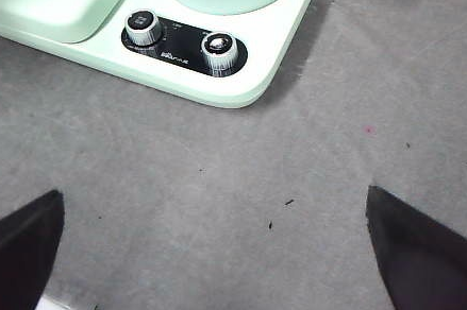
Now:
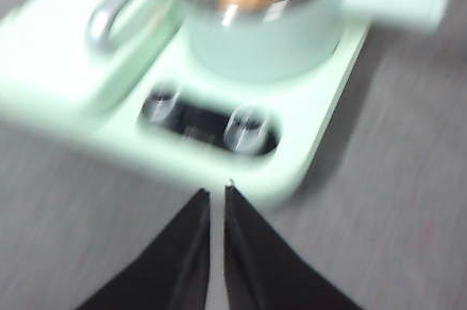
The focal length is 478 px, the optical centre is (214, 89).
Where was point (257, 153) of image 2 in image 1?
[228, 72]
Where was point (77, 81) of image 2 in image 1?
[61, 10]
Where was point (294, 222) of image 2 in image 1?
[258, 124]
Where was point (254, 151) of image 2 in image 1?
[225, 70]
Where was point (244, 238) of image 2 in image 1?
on the gripper
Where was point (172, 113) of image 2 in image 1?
[151, 38]
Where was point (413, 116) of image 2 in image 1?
[361, 38]
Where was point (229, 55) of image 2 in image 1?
out of view
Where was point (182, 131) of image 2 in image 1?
[160, 53]
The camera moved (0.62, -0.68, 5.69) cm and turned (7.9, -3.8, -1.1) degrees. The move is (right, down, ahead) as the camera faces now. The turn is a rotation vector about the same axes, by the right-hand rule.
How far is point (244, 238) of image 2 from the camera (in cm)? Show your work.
Same point in image 1: it moves with the camera, so can't triangulate
Depth by eye ~ 9.4 cm
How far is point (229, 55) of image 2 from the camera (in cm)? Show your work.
Same point in image 1: out of view, so can't triangulate
Depth by eye ~ 41.6 cm
